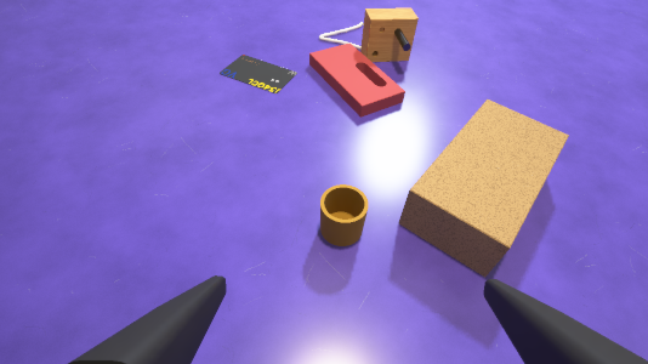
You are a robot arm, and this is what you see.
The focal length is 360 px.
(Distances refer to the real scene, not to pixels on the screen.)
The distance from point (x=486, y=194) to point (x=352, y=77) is 23.8 cm.
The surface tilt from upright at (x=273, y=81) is 90°.
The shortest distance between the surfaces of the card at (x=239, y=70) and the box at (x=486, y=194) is 22.1 cm.
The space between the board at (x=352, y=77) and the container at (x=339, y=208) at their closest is 14.1 cm.
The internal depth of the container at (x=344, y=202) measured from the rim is 3.4 cm.
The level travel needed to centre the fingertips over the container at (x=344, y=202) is 11.7 cm.
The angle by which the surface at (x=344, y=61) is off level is 0°.
